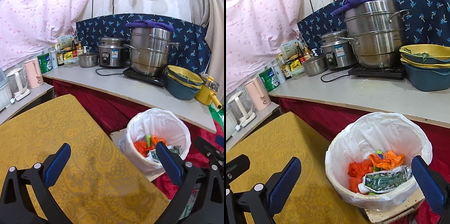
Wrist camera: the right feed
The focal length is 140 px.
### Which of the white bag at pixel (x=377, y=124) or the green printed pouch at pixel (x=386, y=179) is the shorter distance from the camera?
the green printed pouch

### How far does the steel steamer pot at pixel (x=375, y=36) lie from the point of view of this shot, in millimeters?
approx. 477 millimeters

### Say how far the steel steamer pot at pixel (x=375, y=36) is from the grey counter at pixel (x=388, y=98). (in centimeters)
approx. 26.7 centimeters

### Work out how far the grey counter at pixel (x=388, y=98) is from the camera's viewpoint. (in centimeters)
approx. 44.0 centimeters

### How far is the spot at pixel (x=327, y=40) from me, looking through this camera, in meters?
approx. 0.775 meters

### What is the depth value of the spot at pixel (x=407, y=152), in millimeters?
approx. 363 millimeters

